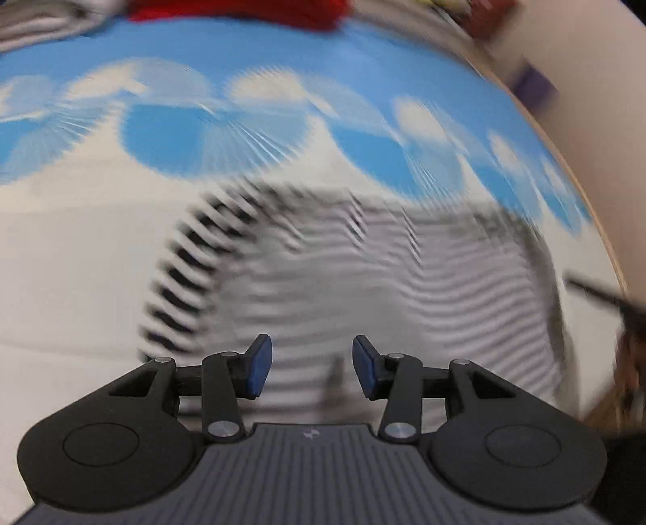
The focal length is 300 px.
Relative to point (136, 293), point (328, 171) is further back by 139 millimeters.
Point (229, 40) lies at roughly 473 millimeters from the camera.
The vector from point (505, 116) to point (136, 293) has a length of 1108 millimeters.
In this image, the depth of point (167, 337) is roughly 214 millimeters.
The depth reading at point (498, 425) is 55 millimeters.
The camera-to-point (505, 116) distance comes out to 774 millimeters.
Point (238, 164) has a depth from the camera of 315 millimeters.
